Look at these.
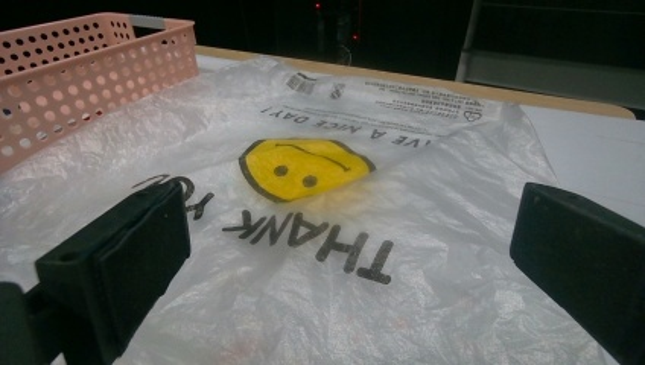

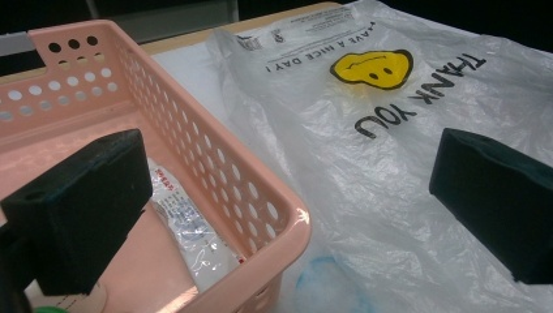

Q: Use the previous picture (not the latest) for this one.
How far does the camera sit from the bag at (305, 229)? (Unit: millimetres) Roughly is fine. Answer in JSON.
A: {"answer_mm": 232}
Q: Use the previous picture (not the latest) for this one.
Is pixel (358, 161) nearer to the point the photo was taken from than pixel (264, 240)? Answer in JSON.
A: {"answer": false}
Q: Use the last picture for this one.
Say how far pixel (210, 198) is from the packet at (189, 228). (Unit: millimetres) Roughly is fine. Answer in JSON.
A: {"answer_mm": 28}
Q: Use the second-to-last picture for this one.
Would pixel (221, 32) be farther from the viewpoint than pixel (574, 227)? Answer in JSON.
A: {"answer": true}
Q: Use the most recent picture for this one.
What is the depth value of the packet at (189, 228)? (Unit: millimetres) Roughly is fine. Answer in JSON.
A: {"answer_mm": 179}
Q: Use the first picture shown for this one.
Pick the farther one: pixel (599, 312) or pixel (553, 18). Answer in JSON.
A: {"answer": "pixel (553, 18)"}
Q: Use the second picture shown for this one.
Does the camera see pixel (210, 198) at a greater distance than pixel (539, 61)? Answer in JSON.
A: {"answer": false}
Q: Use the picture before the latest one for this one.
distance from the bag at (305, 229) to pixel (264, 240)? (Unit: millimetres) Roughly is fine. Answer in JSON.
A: {"answer_mm": 29}
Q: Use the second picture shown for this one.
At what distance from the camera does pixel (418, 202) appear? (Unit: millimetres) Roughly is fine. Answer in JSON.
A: {"answer_mm": 216}
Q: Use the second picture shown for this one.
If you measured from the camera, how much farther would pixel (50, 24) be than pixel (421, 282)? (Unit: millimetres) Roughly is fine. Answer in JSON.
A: {"answer_mm": 1192}
